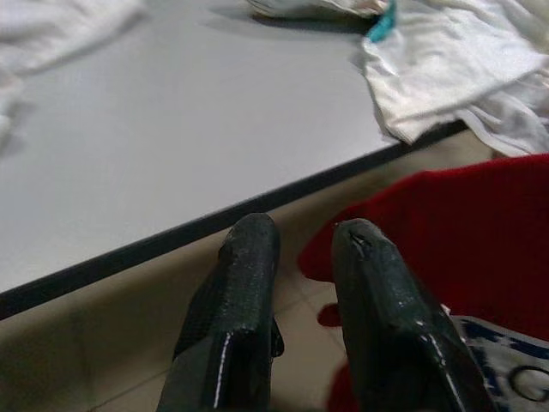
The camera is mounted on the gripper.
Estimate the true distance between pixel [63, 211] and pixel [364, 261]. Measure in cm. around 17.5 cm
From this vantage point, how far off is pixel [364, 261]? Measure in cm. around 7.2 cm
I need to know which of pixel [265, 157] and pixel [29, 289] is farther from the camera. pixel [265, 157]
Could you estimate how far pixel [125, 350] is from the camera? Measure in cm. around 83.0 cm
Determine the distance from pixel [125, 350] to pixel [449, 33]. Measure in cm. around 89.0 cm
